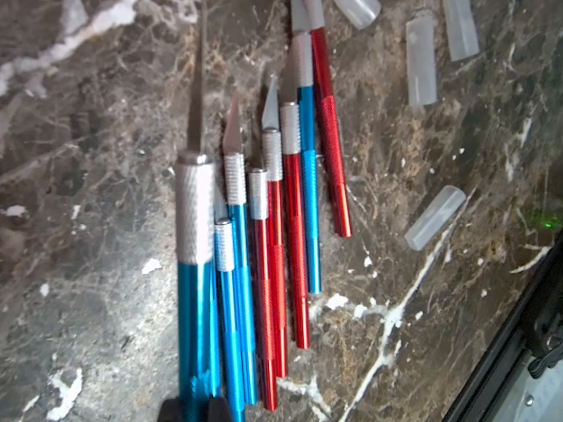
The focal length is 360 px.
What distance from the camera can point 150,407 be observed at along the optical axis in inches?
5.85

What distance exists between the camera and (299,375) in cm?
20.3

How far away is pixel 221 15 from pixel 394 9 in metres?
0.102

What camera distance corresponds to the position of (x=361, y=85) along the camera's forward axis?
19.7 centimetres

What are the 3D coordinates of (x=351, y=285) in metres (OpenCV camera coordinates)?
(0.036, 0.040, 0.216)

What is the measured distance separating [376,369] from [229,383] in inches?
4.42

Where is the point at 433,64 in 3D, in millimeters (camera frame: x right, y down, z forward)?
(74, -71, 210)

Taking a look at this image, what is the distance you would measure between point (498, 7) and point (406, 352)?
20.8 centimetres

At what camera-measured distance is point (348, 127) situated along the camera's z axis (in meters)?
0.196

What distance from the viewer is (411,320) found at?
256 millimetres

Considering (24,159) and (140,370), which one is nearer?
(24,159)

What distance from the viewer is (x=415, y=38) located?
8.20 inches

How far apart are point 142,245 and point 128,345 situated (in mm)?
40

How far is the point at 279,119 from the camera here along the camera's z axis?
16.5cm

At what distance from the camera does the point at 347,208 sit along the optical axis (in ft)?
0.635

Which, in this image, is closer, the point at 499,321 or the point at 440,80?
the point at 440,80

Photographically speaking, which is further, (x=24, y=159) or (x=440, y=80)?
(x=440, y=80)

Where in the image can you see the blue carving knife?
[194,292]
